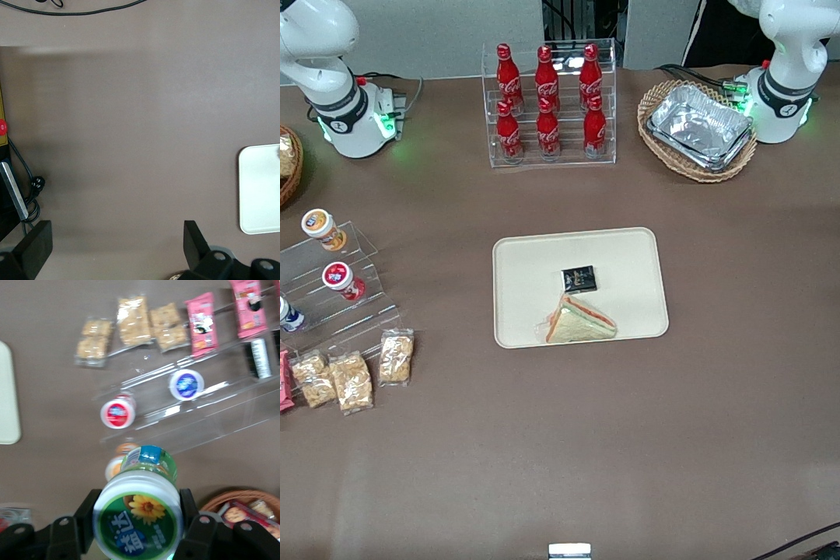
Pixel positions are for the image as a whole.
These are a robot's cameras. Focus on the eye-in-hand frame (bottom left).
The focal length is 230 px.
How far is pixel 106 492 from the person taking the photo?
129 mm

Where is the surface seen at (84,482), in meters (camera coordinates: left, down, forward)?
(0.156, 0.179, 0.651)

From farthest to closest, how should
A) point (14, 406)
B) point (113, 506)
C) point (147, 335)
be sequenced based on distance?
point (14, 406) > point (147, 335) > point (113, 506)

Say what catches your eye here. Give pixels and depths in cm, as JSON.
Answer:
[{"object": "small white green-lidded gum bottle", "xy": [137, 514], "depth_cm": 12.6}]

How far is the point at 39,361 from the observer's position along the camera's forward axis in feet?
1.884

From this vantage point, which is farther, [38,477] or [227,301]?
[38,477]

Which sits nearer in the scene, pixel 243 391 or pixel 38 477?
pixel 243 391

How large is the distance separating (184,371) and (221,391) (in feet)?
0.690

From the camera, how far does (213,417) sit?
0.577 m

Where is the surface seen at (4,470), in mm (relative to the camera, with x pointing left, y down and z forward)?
(379, 141, 657)

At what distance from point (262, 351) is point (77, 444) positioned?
49.3cm

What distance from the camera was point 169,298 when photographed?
1.689 feet

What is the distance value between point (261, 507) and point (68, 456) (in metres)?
0.544

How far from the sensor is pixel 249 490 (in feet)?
1.891

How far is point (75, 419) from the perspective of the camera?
60.5 cm

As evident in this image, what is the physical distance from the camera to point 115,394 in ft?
1.896

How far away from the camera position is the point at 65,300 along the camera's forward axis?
53.4 cm

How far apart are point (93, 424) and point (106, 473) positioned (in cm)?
24.4
